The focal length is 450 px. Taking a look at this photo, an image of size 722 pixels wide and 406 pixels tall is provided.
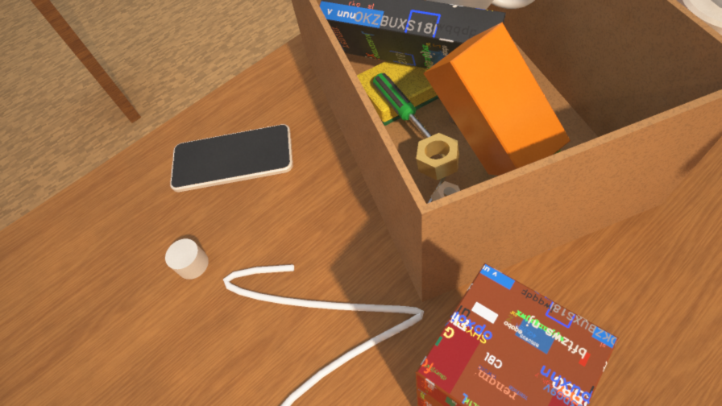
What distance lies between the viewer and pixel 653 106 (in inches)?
16.06

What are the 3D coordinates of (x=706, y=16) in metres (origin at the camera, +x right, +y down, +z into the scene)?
(0.404, -0.218, 0.528)

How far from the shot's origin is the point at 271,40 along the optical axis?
2117 millimetres

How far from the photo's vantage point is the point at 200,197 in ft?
1.706

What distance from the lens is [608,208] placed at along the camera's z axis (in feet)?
1.320

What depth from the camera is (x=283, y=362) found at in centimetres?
41.4

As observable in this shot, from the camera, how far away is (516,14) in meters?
0.560

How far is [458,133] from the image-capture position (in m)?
0.521

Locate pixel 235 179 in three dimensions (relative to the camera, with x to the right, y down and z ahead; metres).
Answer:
(-0.144, -0.027, 0.520)

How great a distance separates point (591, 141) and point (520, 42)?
0.328m

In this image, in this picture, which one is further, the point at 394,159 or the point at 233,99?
the point at 233,99

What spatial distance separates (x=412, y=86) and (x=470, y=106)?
0.180 metres

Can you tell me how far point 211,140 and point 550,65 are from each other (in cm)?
41.5

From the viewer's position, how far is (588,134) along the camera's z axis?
50.0cm

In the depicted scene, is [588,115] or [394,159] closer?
[394,159]

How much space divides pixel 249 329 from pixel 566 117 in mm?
414

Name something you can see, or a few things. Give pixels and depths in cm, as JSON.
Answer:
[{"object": "phone", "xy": [231, 158], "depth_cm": 53.4}, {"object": "nut", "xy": [440, 147], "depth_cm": 45.5}, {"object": "screwdriver", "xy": [399, 102], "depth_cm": 49.5}]

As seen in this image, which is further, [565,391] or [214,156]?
[214,156]
